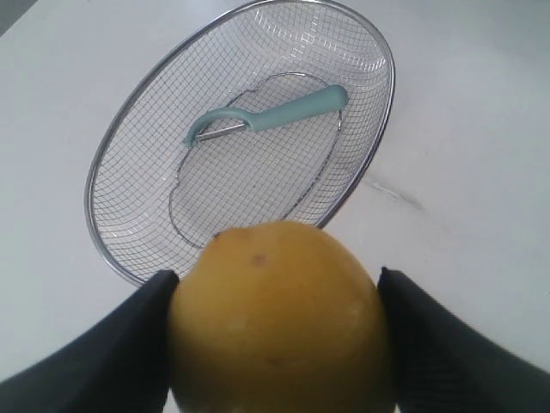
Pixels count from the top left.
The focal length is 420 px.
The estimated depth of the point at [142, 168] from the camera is 41.2 cm.
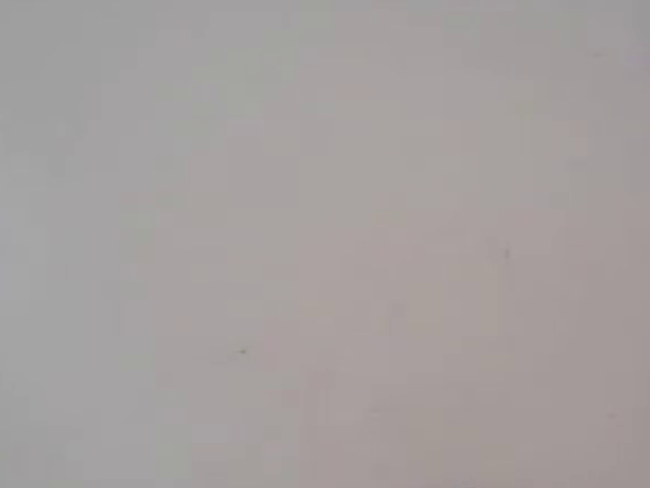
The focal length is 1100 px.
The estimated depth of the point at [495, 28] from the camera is 44.4 cm.
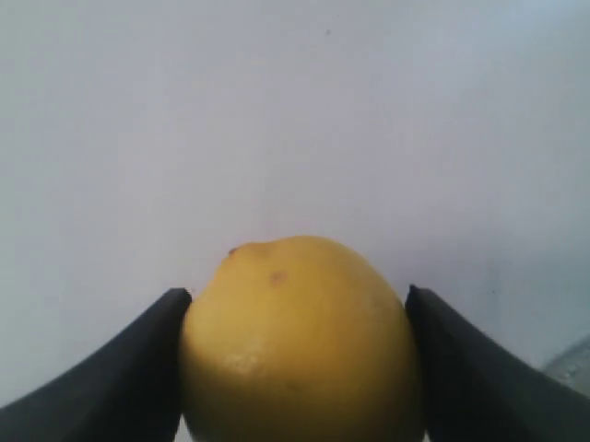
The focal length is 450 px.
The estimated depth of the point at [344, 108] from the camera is 20.4 cm.
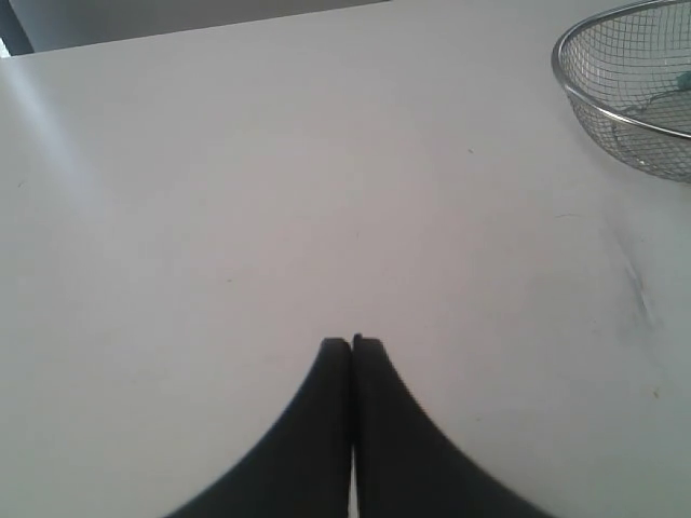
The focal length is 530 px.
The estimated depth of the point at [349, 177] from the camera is 39.4 cm.
